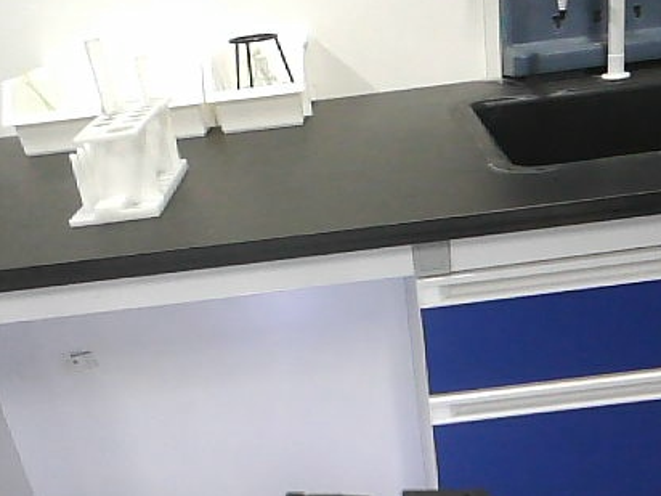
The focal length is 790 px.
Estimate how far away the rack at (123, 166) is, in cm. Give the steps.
True size ≈ 12.8 cm
Opposite edges: (117, 113), (131, 220)
Size in pixels = √((131 − 117)² + (220 − 113)²) = 108 px
Distance = focal length × true size / size in pixels = 790 × 12.8 / 108 = 93.6 cm
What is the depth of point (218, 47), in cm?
135.2
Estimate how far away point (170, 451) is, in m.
1.34
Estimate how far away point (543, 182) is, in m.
0.84
